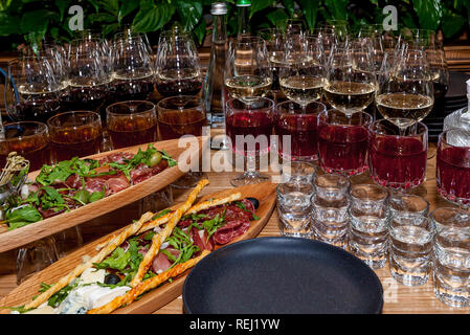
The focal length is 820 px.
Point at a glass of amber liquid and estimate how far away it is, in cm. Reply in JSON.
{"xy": [74, 135], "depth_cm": 116.1}
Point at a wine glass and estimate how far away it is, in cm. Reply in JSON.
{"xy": [406, 90], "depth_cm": 109.2}
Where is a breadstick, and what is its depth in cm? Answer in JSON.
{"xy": [90, 262], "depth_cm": 91.6}
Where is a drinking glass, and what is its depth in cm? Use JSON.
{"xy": [180, 126], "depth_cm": 119.7}
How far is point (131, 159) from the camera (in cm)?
110.0
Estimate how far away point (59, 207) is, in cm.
98.8
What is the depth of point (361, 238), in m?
0.938
